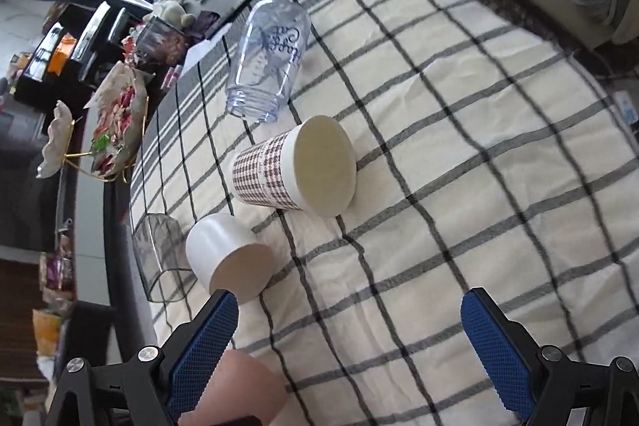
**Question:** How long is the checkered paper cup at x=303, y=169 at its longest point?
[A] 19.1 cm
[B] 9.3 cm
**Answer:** B

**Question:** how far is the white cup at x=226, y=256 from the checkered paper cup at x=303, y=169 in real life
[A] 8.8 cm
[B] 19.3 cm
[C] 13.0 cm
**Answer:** A

